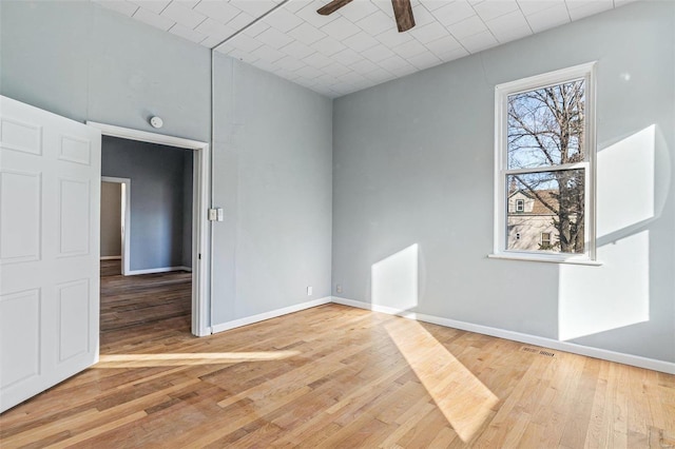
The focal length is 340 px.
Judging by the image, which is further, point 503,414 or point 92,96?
point 92,96

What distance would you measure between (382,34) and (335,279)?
3.48 meters

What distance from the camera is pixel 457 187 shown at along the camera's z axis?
4.16 metres

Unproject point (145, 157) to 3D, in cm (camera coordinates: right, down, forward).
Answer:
(-464, -161, 830)

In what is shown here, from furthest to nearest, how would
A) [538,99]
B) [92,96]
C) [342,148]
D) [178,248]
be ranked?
1. [178,248]
2. [342,148]
3. [538,99]
4. [92,96]

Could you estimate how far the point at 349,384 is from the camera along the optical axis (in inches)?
108

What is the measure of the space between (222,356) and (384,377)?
5.06 ft

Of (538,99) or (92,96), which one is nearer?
(92,96)

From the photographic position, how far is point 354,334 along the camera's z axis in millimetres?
3943

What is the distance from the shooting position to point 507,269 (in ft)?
12.4

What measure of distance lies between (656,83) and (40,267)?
5193 mm

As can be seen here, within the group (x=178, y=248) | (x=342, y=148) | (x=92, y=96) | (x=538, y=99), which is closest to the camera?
(x=92, y=96)

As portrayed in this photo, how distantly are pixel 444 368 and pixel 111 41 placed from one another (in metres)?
4.28

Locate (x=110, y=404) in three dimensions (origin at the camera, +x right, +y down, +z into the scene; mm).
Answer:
(-1581, 1251, 2395)

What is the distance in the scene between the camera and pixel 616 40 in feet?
10.4

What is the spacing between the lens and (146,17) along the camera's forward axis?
3.33m

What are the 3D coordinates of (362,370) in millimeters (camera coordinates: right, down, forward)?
(216, 1272, 2998)

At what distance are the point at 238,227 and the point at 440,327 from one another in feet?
9.05

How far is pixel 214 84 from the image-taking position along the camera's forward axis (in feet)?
13.0

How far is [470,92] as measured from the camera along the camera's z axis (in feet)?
13.3

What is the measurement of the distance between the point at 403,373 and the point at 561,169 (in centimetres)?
257

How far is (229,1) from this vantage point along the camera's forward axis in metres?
3.09

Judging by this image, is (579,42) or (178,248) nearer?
(579,42)
